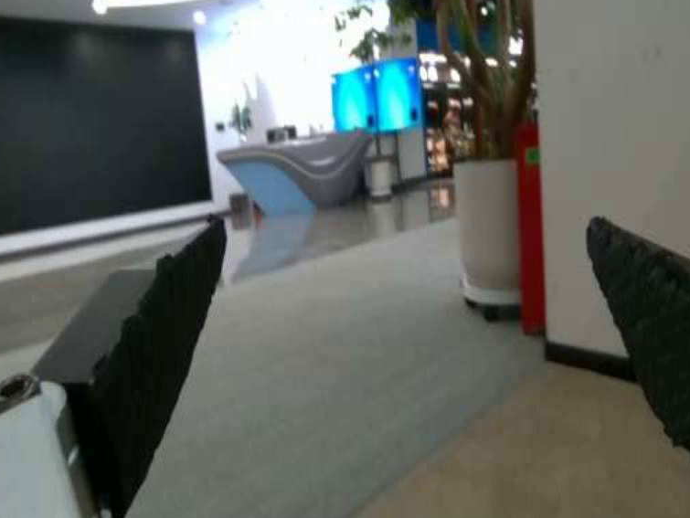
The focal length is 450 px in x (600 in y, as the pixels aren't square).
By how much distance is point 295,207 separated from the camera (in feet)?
24.09

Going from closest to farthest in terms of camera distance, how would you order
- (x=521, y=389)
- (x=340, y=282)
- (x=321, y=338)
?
(x=521, y=389)
(x=321, y=338)
(x=340, y=282)

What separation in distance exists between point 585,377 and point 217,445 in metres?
1.06

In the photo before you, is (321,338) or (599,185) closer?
(599,185)

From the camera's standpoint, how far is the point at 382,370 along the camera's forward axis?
5.058 feet

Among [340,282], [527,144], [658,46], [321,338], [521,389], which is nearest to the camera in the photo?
[658,46]

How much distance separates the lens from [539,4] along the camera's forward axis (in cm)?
128.9

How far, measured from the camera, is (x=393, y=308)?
217.5 centimetres

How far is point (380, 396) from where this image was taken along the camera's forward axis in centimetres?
137.9

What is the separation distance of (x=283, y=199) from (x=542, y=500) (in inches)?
264.19

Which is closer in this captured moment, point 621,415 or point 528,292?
point 621,415

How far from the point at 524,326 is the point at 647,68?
78.7cm

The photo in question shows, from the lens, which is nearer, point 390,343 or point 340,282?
point 390,343

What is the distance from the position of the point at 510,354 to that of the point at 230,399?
3.119ft

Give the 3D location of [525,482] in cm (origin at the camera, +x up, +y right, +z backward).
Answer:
(-35.5, 38.2, -93.1)

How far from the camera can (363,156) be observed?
7550mm

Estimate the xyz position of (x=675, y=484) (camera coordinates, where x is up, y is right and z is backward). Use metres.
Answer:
(-0.337, 0.657, -0.855)

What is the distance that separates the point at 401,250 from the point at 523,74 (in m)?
1.85

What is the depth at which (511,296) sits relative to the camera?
1740 mm

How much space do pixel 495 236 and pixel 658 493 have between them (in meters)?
0.98

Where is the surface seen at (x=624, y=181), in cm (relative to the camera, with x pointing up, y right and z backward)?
(15.8, 75.9, -116.0)

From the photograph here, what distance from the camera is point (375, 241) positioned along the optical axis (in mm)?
4000

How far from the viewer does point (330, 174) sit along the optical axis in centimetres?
731.5
